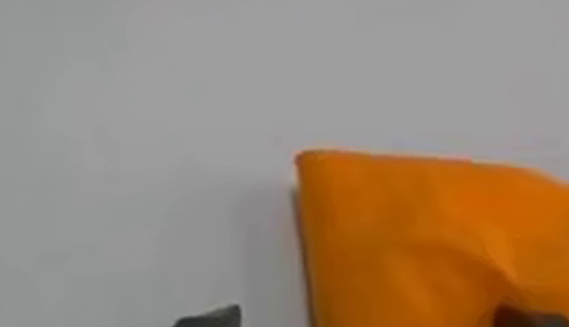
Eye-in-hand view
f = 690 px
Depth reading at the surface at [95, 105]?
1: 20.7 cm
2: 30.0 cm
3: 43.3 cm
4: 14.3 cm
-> 2: 30.0 cm
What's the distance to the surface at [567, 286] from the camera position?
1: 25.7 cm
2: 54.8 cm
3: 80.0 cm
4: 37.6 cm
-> 1: 25.7 cm
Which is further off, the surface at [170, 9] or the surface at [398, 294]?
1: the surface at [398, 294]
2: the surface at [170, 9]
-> 2: the surface at [170, 9]
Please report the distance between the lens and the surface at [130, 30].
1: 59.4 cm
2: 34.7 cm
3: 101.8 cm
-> 2: 34.7 cm
